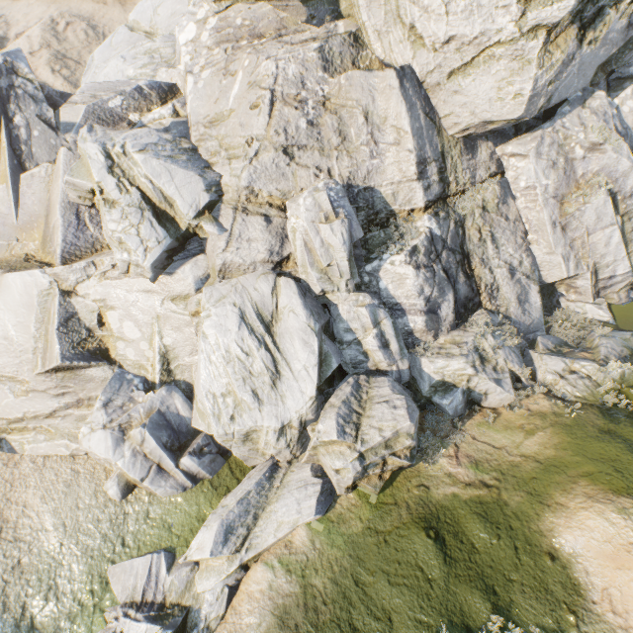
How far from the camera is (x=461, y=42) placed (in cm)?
1108

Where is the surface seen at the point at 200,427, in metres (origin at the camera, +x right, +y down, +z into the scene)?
(-4.30, 4.12, 11.71)

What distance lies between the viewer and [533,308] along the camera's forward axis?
13766 millimetres

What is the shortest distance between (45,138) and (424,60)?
15.5 m

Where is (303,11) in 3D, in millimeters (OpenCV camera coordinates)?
(-531, -12141, 12594)

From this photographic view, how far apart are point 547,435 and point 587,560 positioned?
3346mm

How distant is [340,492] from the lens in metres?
10.1

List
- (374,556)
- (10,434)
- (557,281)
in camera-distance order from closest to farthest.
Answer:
(374,556), (10,434), (557,281)

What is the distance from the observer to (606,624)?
277 inches

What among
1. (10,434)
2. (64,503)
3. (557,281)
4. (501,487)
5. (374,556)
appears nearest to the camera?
(374,556)

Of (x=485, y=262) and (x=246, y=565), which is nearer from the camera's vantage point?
(x=246, y=565)

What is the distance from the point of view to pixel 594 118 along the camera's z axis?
12.3m

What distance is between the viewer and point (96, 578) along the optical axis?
998cm

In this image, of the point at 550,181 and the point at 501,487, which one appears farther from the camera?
the point at 550,181

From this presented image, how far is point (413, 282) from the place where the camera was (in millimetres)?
12172

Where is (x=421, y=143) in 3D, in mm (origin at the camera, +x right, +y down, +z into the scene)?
(4100, -6718, 12320)

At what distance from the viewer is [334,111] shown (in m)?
12.6

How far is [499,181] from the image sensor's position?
1341 centimetres

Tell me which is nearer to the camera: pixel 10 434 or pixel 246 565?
pixel 246 565

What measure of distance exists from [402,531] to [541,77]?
609 inches

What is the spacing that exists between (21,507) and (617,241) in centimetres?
2496

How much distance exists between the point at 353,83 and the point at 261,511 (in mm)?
15910

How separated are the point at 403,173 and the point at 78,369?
1475cm
